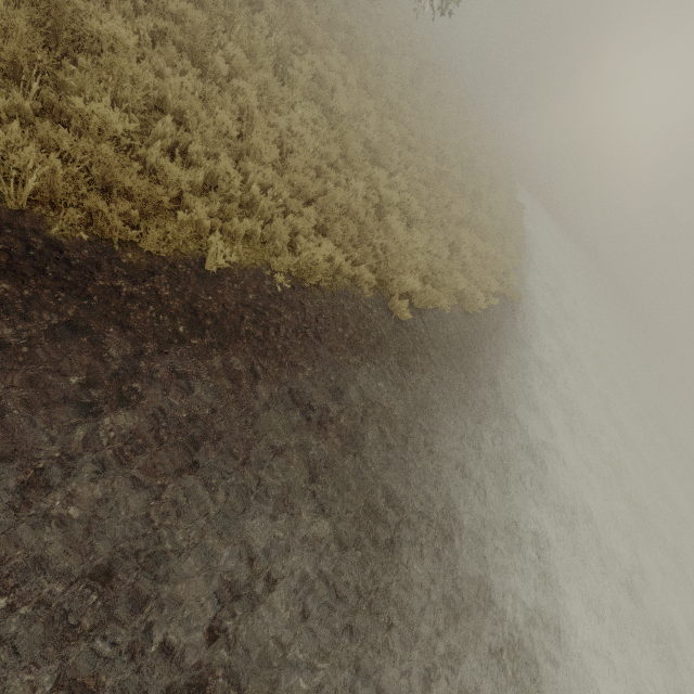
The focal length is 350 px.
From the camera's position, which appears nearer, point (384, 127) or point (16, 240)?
point (16, 240)

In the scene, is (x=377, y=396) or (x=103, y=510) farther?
(x=377, y=396)

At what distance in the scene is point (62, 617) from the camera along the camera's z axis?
8.91ft

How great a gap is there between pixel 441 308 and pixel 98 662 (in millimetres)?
8649

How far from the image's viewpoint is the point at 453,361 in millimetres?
8766

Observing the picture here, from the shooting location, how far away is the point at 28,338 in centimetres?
329

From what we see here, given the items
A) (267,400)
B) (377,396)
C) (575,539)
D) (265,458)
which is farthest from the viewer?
(575,539)

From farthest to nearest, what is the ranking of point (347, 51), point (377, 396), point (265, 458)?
point (347, 51)
point (377, 396)
point (265, 458)

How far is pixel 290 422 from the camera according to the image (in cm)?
482

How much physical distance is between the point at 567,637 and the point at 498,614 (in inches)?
101

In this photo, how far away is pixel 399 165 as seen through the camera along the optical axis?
1138 centimetres

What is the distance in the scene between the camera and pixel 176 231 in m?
4.84

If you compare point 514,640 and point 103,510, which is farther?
point 514,640

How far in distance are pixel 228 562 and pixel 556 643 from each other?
23.3 feet

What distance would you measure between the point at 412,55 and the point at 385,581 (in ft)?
83.3

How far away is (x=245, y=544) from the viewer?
12.5 ft

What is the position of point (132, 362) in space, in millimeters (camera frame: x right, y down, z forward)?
(-2351, 173, 3809)

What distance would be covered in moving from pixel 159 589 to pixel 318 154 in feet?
27.4

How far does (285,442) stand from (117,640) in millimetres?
2367

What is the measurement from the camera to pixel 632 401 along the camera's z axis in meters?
23.9

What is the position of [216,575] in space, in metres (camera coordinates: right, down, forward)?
(-1.32, 2.30, 3.50)

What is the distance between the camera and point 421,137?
47.4 feet
